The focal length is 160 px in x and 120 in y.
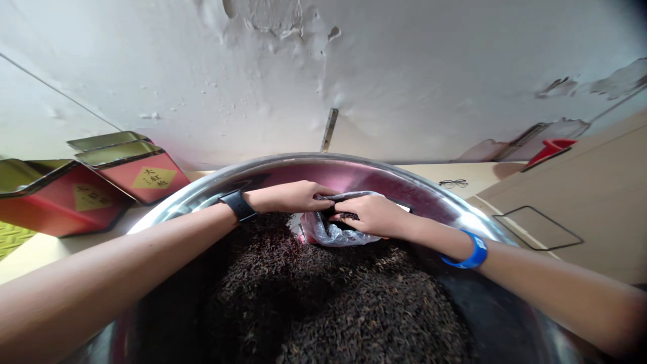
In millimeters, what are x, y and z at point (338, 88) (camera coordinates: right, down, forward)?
(68, -374, 480)

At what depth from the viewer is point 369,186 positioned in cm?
48.5

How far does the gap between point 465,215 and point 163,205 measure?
54.2 centimetres

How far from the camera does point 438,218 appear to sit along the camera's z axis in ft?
1.196

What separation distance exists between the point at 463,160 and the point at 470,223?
2.998ft

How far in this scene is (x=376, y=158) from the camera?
2.558 ft

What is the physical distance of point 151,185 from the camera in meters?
0.414

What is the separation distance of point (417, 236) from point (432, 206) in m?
0.216

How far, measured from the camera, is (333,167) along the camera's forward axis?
1.516ft

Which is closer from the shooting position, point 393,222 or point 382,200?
point 393,222

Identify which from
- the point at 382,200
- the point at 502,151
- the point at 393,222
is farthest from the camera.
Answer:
the point at 502,151

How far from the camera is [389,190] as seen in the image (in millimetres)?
446

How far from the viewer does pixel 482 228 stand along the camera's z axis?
0.289 meters

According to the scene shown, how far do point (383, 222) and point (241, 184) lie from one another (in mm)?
324

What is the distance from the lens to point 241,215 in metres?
0.193

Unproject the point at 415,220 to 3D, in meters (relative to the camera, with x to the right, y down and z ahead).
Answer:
(0.141, 0.072, 0.225)

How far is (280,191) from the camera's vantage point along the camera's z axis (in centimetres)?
23.4

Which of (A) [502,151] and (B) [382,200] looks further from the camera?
(A) [502,151]

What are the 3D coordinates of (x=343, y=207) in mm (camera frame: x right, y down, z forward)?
(43, 54, 254)

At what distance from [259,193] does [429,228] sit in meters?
0.244

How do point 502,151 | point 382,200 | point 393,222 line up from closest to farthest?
point 393,222 < point 382,200 < point 502,151

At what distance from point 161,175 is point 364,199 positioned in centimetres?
51.6
